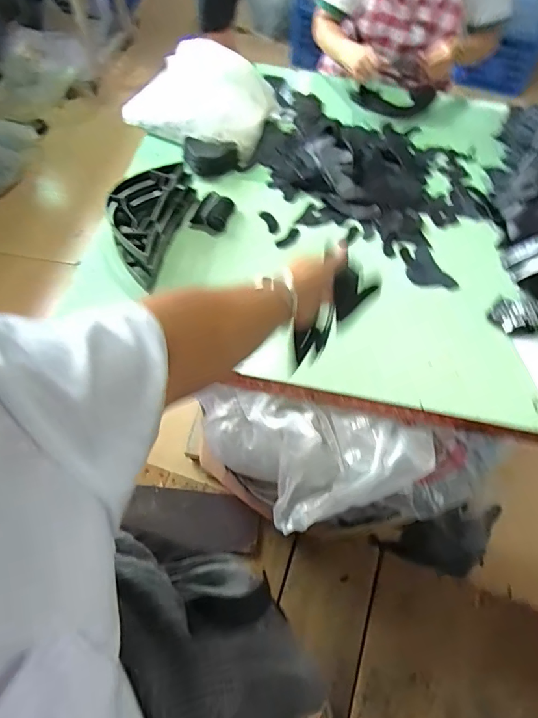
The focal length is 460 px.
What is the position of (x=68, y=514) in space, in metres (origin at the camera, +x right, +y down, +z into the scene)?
(-0.079, 0.061, 0.180)

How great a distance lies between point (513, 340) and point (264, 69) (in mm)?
1050

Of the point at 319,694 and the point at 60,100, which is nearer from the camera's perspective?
the point at 319,694

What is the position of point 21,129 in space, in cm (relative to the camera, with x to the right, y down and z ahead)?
(-101.2, -93.5, 185.9)

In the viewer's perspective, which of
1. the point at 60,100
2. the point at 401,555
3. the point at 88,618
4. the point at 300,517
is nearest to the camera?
the point at 88,618

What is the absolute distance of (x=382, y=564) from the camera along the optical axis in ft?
4.260

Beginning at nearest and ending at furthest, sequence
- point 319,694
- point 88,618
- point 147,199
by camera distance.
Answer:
1. point 88,618
2. point 147,199
3. point 319,694

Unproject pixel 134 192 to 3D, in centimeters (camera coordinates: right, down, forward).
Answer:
(-27.9, -34.6, 94.6)

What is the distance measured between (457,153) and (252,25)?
179.9cm

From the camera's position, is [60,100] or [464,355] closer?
[464,355]

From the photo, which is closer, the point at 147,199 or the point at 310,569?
the point at 147,199

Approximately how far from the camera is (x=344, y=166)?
1.078m

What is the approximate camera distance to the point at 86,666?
0.533 feet

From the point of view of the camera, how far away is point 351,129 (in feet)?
4.066

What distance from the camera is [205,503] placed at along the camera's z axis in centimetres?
128.1

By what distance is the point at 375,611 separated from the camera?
1.240 meters

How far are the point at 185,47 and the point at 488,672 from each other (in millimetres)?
1749

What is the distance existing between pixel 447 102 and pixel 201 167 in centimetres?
76.5

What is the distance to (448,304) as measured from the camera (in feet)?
3.136

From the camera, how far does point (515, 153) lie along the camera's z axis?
1155mm

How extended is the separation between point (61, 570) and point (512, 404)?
0.891 m

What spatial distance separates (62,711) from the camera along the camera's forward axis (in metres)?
0.152

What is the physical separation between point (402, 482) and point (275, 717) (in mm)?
700
